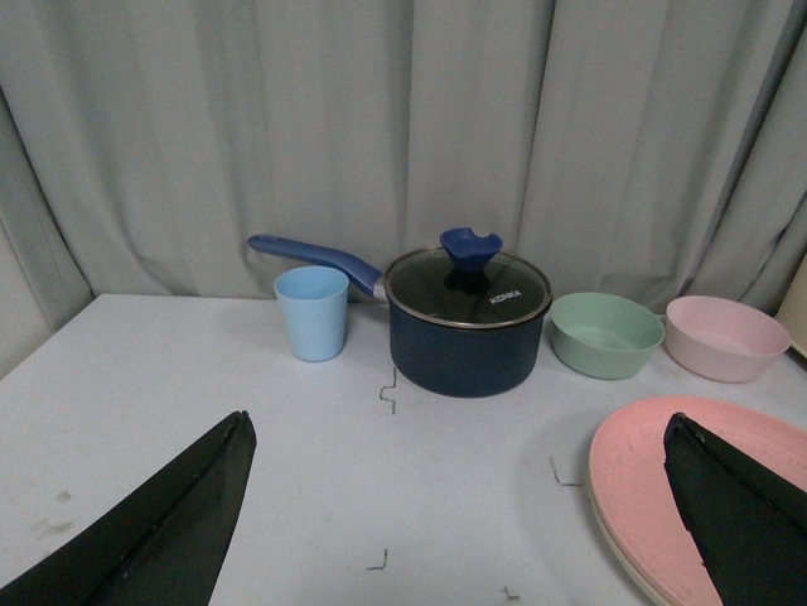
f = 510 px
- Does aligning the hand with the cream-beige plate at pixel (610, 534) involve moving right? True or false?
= true
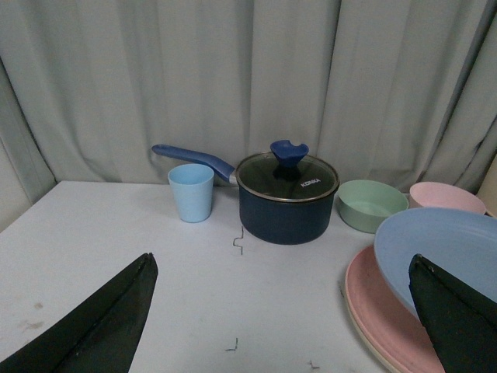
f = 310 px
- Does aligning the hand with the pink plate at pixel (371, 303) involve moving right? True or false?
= true
